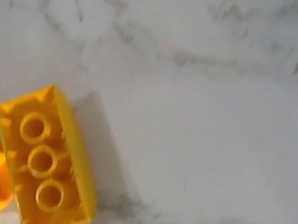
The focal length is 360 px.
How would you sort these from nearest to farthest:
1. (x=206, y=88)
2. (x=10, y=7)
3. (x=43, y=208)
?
(x=43, y=208)
(x=206, y=88)
(x=10, y=7)

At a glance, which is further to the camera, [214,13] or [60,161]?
[214,13]

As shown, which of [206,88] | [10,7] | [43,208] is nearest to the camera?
[43,208]

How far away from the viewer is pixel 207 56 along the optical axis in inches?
6.97

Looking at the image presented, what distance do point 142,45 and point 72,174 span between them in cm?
7.4

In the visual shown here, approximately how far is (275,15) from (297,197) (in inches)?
3.39

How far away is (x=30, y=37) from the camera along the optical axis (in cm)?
19.6

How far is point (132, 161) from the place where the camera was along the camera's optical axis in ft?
0.568

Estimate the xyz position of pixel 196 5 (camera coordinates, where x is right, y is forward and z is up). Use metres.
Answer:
(0.023, 0.183, 0.053)

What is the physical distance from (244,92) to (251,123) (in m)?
0.015

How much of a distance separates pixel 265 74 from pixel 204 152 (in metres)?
0.046

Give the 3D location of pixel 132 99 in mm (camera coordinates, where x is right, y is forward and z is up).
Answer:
(-8, 179, 6)

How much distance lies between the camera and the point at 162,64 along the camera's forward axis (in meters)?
0.180

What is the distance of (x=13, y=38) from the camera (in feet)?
0.650

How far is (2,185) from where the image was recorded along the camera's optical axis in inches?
7.08

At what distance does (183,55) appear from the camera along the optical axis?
17.9 cm

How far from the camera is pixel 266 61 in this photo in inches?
6.76

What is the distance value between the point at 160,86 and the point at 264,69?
50 millimetres

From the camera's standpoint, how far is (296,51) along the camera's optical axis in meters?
0.170

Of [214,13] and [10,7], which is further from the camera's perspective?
[10,7]

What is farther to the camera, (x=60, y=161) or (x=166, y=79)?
(x=166, y=79)

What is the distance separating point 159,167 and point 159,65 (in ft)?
0.165

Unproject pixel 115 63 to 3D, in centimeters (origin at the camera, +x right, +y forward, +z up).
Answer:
(-1.7, 18.5, 2.4)
